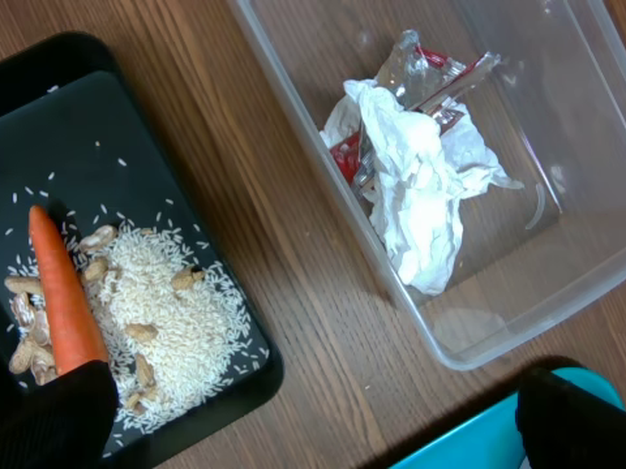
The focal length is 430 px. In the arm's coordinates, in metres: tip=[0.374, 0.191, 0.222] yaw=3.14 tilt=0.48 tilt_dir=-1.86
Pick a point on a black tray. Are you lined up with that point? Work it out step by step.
Black tray: at (39, 117)
Where the gripper would land: (271, 281)
Error right in the picture ≈ -0.164 m
Error up in the picture ≈ 0.116 m
Picture right, in the arm's axes = (cos(yaw), sin(yaw)) = (cos(3.14), sin(3.14)) = (-1.000, 0.002)
Picture up, in the arm's axes = (-sin(yaw), cos(yaw)) = (-0.002, -1.000)
Move = error right × picture right + error up × picture up = -0.164 × (-1.000, 0.002) + 0.116 × (-0.002, -1.000) = (0.164, -0.116) m
New position = tip + move = (0.374, 0.191) + (0.164, -0.116) = (0.538, 0.075) m
Distance to move = √(0.164² + (-0.116)²) = 0.201 m
Lined up (within 0.02 m)? 0.201 ≥ 0.02, so no
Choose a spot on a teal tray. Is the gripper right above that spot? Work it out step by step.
Teal tray: at (480, 444)
Where the gripper would land: (271, 281)
Error right in the picture ≈ 0.166 m
Error up in the picture ≈ -0.133 m
Picture right, in the arm's axes = (cos(yaw), sin(yaw)) = (cos(3.14), sin(3.14)) = (-1.000, 0.002)
Picture up, in the arm's axes = (-sin(yaw), cos(yaw)) = (-0.002, -1.000)
Move = error right × picture right + error up × picture up = 0.166 × (-1.000, 0.002) + (-0.133) × (-0.002, -1.000) = (-0.166, 0.133) m
New position = tip + move = (0.374, 0.191) + (-0.166, 0.133) = (0.208, 0.324) m
Distance to move = √((-0.166)² + 0.133²) = 0.213 m
Lined up (within 0.02 m)? 0.213 ≥ 0.02, so no
